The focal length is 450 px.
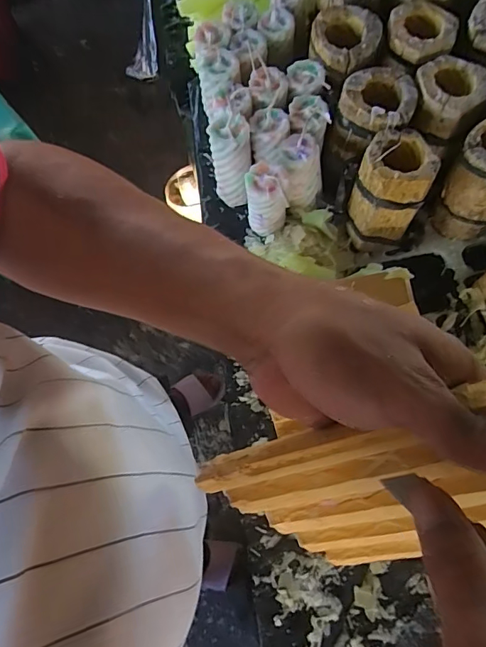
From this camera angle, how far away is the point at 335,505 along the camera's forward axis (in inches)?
11.43

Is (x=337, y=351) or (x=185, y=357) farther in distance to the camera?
(x=185, y=357)

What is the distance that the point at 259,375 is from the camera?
0.224 m

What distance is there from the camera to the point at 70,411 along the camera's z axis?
259mm

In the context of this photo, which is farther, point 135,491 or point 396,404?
point 135,491

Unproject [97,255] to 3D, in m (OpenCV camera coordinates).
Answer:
(-0.085, -0.040, 0.263)

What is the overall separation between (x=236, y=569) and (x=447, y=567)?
4.109ft

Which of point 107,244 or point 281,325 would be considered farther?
point 107,244

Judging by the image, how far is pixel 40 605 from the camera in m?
0.203

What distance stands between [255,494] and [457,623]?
141 mm

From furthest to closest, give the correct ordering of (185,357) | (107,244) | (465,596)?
(185,357)
(107,244)
(465,596)

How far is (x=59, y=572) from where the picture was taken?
0.699 feet

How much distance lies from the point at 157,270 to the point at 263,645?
0.509 metres

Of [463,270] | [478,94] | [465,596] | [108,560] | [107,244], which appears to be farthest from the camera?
[463,270]

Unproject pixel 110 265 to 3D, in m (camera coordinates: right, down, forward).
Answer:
(-0.077, -0.034, 0.262)

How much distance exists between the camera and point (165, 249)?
0.241 metres

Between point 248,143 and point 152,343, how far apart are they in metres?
0.983

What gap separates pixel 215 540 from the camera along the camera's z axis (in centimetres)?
131.2

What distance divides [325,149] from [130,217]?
47.6cm

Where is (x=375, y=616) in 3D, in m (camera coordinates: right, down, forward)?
(0.160, 0.355, 0.546)

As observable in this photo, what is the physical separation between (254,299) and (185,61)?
0.787 m

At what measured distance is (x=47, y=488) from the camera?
0.222 metres

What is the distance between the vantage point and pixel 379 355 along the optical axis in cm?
18.3
